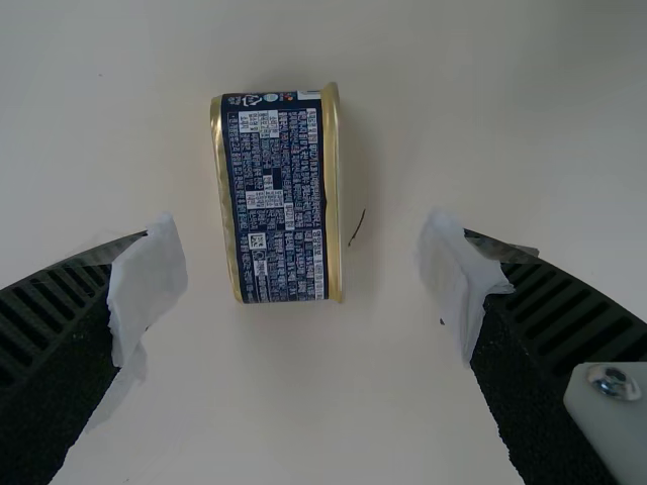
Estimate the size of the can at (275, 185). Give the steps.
Actual size ≈ 9.0 cm
Edges: (274, 92), (278, 300)
Size in the image = √((278 - 274)² + (300 - 92)²) = 208 px
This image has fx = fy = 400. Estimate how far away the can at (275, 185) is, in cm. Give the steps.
Distance from the camera = focal length × actual size / size in the image = 400 × 9.0 / 208 = 17.3 cm
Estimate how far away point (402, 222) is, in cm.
23.1
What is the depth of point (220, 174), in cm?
16.1
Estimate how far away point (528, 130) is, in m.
0.225
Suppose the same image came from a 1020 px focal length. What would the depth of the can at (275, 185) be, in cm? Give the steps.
Distance from the camera = focal length × actual size / size in the image = 1020 × 9.0 / 208 = 44.1 cm
